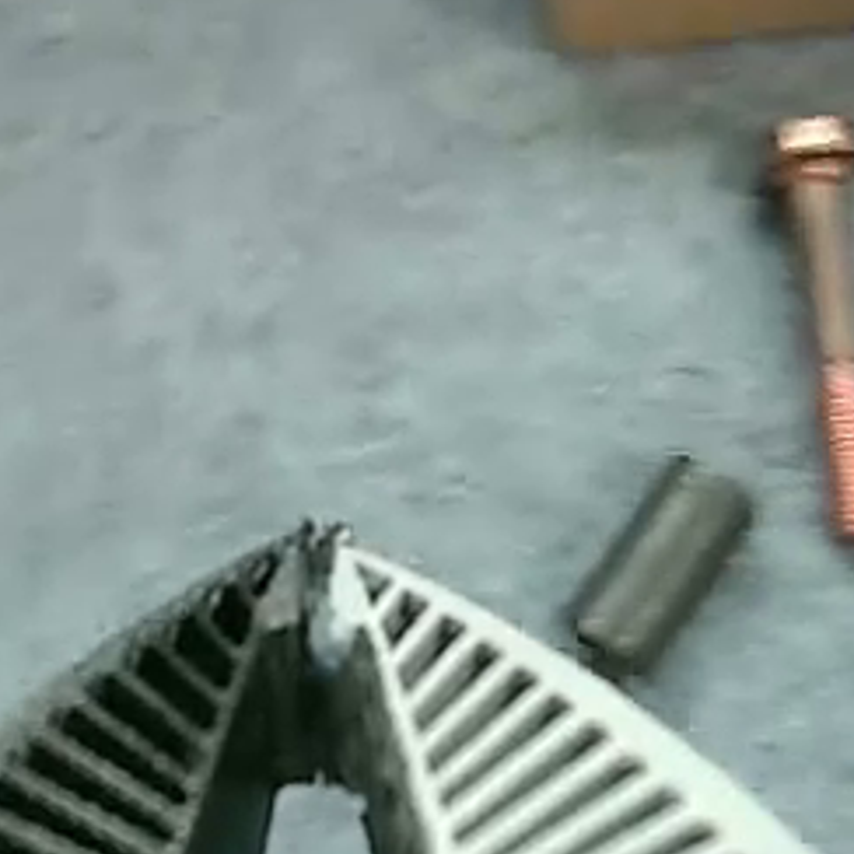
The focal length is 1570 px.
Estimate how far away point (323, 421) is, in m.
0.282
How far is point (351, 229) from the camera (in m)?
0.298
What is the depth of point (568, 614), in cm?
24.8
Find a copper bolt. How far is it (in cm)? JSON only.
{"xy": [817, 155], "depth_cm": 27.7}
